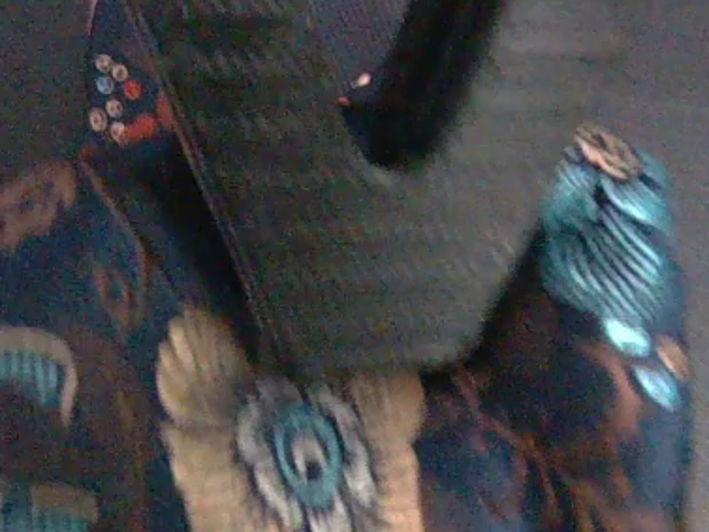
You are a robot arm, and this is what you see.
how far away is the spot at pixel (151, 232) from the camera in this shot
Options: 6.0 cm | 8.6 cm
6.0 cm

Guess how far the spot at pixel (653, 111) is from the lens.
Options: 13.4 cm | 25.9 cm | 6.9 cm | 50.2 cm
13.4 cm

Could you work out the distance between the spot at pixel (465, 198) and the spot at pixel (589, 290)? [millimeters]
22 mm.

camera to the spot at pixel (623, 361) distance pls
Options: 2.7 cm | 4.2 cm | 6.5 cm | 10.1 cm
6.5 cm

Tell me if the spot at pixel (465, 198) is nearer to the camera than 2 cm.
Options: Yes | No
No

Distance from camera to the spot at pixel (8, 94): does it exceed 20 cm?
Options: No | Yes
No

